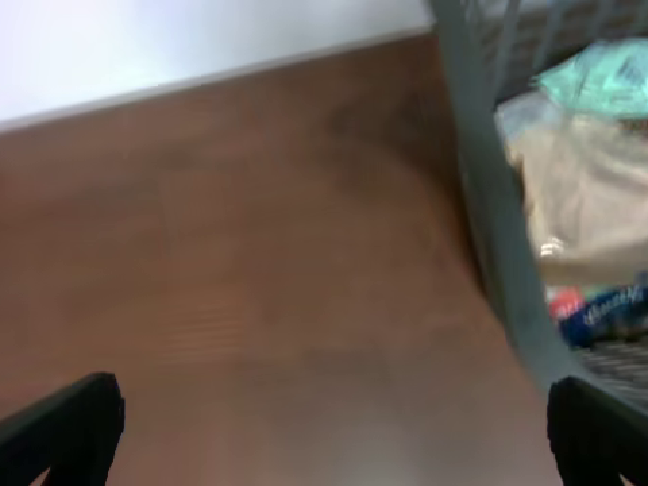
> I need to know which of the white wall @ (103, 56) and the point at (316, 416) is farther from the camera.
The white wall @ (103, 56)
